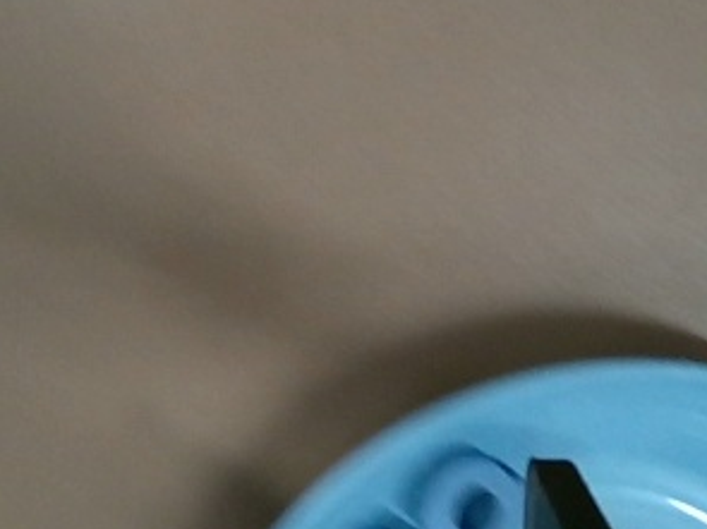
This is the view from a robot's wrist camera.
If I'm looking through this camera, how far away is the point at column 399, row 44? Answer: ~21.5 cm.
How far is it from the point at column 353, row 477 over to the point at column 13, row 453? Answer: ~8.4 cm.
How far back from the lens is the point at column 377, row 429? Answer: ~23.4 cm.
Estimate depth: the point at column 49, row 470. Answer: ~22.9 cm.
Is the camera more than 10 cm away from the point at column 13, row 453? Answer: Yes.
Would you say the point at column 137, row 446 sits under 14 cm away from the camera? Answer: No.
